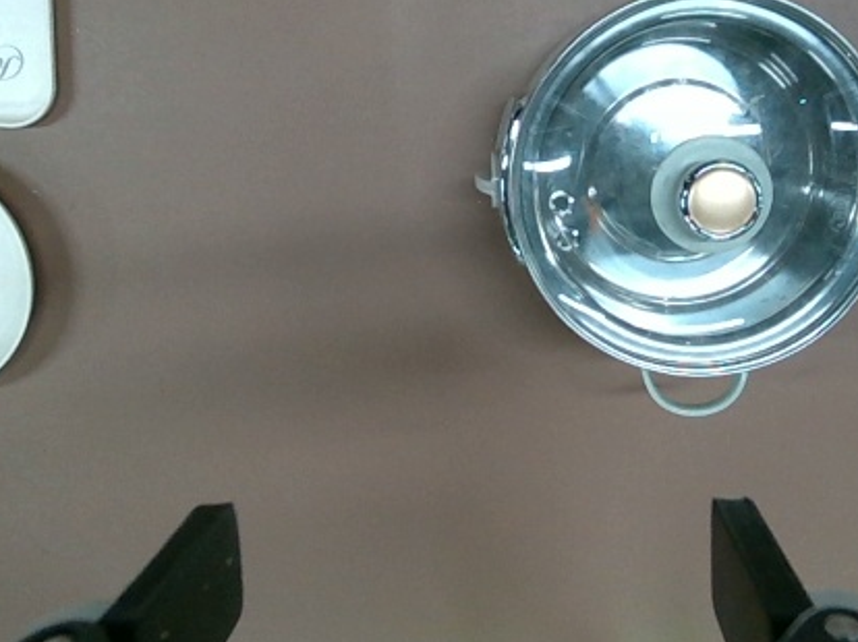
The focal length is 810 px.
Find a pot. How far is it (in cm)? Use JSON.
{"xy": [693, 183], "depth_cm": 45.1}
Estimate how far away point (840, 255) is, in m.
0.525
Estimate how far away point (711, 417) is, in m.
0.657
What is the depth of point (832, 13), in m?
0.603
